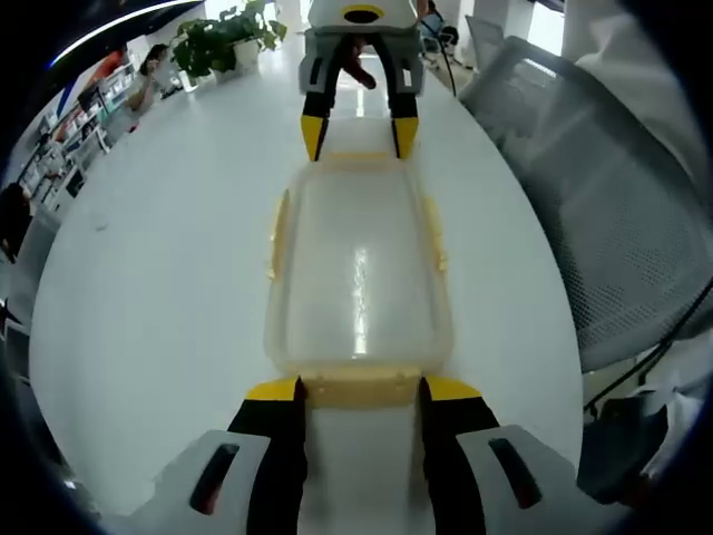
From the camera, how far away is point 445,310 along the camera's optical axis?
0.14m

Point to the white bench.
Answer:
(156, 279)

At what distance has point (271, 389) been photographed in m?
0.09

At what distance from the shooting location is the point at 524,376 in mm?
120

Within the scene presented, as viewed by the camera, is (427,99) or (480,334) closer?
(480,334)

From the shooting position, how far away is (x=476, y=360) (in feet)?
0.42

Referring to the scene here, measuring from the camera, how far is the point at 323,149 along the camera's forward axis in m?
0.22

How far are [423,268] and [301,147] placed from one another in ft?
0.60

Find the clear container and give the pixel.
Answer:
(359, 279)

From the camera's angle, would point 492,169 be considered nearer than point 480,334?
No

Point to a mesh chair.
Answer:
(602, 223)

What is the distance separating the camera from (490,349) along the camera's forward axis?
0.13 meters

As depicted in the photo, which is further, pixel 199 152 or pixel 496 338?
pixel 199 152

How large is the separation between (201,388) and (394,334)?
5.36 inches

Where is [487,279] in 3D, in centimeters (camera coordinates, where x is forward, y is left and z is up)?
(15.4, -8.9, -0.8)

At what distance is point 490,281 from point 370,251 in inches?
3.54

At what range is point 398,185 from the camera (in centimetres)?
19.5

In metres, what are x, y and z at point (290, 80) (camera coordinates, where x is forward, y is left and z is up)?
(0.365, 0.153, 0.394)

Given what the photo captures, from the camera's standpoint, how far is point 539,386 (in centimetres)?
11.5

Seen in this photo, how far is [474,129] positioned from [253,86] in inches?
18.65
